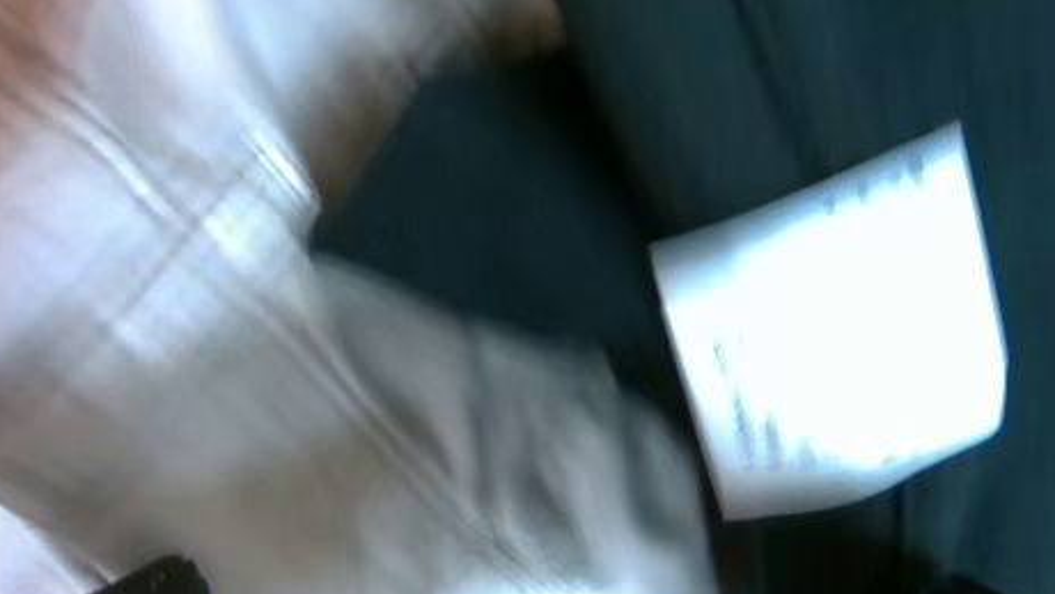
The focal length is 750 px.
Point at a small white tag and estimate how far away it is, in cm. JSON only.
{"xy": [829, 292], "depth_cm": 7.6}
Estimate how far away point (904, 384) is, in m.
0.080
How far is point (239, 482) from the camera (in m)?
0.102
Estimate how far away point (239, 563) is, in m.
0.104
